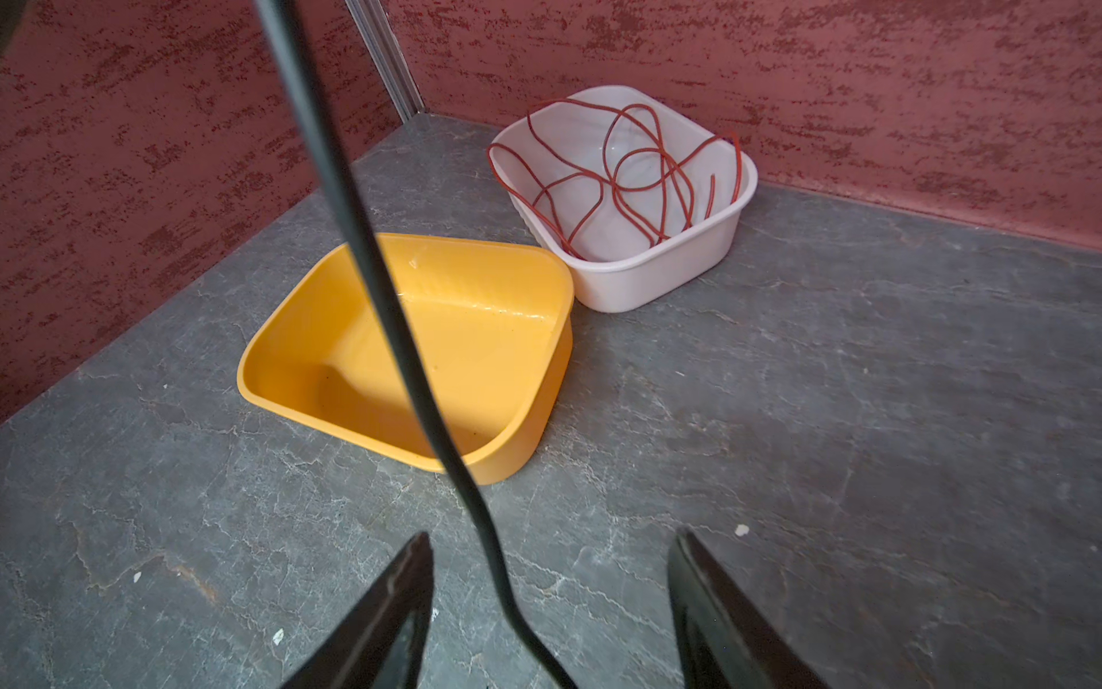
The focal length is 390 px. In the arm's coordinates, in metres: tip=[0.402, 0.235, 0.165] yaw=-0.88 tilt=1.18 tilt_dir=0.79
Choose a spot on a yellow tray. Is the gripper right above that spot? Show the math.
Yellow tray: pixel (488, 295)
Where the gripper would land: (605, 626)
Error right in the picture ≈ -0.076 m
Error up in the picture ≈ 0.225 m
Picture right, in the arm's axes = (cos(yaw), sin(yaw)) = (cos(-0.88), sin(-0.88)) = (0.637, -0.771)
Picture up, in the arm's axes = (-sin(yaw), cos(yaw)) = (0.771, 0.637)
Move = error right × picture right + error up × picture up = -0.076 × (0.637, -0.771) + 0.225 × (0.771, 0.637) = (0.125, 0.202) m
Goal = tip + move = (0.402, 0.235) + (0.125, 0.202) = (0.527, 0.437) m
Distance to move = √(0.125² + 0.202²) = 0.238 m
Lined up (within 0.02 m)? 0.238 ≥ 0.02, so no
